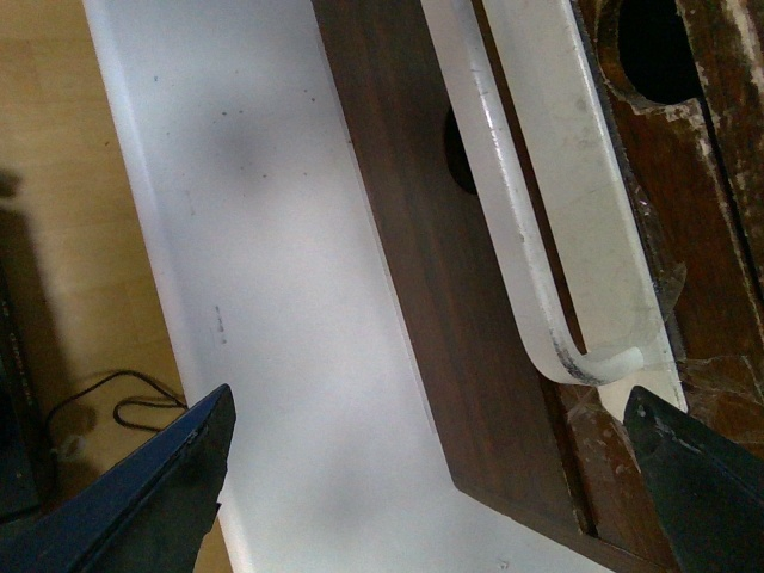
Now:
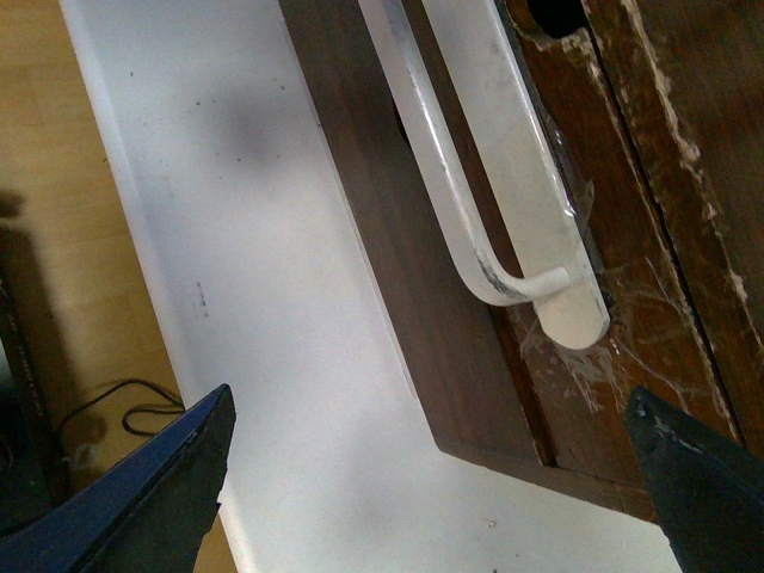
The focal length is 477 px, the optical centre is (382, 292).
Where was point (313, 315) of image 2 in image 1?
[334, 344]
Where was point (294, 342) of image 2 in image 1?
[313, 372]
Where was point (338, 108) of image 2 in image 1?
[374, 128]
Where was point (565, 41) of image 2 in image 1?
[670, 109]
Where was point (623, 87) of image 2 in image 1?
[740, 173]
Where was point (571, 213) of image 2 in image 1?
[653, 292]
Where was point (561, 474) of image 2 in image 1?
[602, 546]
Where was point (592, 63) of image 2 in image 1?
[703, 140]
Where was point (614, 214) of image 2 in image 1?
[707, 303]
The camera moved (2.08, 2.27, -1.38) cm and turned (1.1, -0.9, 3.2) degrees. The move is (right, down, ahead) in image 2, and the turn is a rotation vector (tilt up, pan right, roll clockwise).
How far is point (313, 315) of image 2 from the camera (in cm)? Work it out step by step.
In image 1: (334, 344)
Lens distortion: small
Corrected for the turn = (334, 344) rotated by (-1.1, 0.9, -3.2) degrees = (345, 356)
Parallax in y = 356 - 315 = 41 px
Pixels from centre = 356 - 292 = 64 px
Depth = (focal length * move down - pixels from centre * move ahead) / parallax = (477 * 2.27 - 64 * (-1.38)) / 41 = (1082.79 - (-88.32)) / 41 = 1171.11 / 41 = 28.6 cm
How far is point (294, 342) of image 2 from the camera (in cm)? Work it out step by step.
In image 1: (313, 372)
Lens distortion: small
Corrected for the turn = (313, 372) rotated by (-1.1, 0.9, -3.2) degrees = (325, 385)
Parallax in y = 385 - 342 = 43 px
Pixels from centre = 385 - 292 = 93 px
Depth = (focal length * move down - pixels from centre * move ahead) / parallax = (477 * 2.27 - 93 * (-1.38)) / 43 = (1082.79 - (-128.34)) / 43 = 1211.13 / 43 = 28.2 cm
